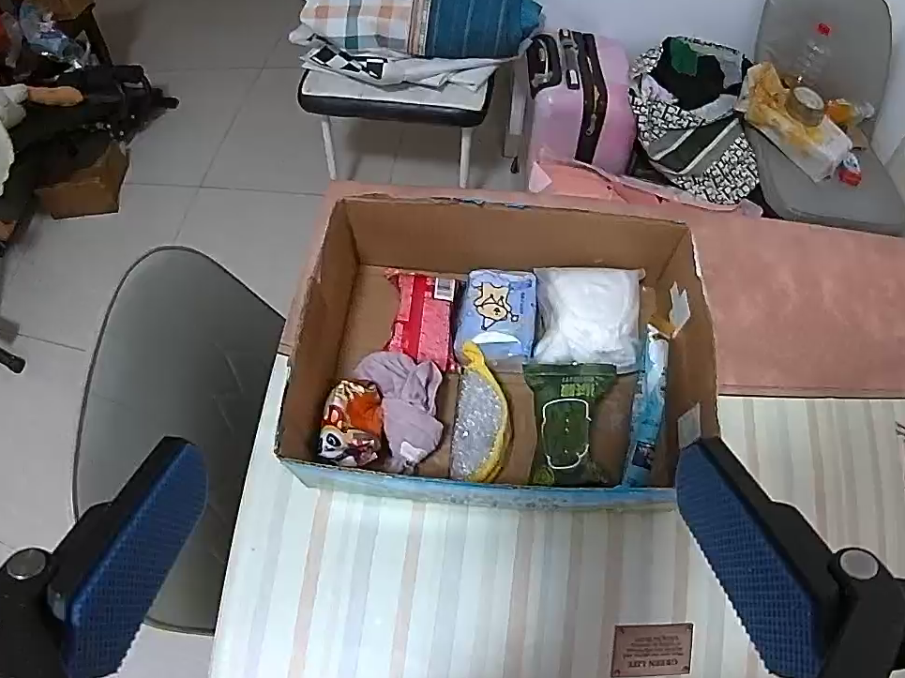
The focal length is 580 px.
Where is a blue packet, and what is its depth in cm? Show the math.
Location: (499, 301)
Endpoints: (458, 312), (535, 318)
Apparent span = √((535 - 458)² + (318 - 312)²) = 77 px
True span ≈ 7.5 cm
Depth = focal length · true span / apparent span = 580 · 7.5 / 77 = 56.5 cm
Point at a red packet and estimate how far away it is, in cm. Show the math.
Location: (426, 301)
Endpoints: (394, 320), (451, 322)
Apparent span = √((451 - 394)² + (322 - 320)²) = 57 px
True span ≈ 5.4 cm
Depth = focal length · true span / apparent span = 580 · 5.4 / 57 = 54.9 cm
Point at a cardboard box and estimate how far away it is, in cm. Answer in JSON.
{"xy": [93, 191], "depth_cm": 157.7}
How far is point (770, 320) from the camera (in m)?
0.574
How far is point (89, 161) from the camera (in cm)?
159.9
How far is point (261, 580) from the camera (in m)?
0.439
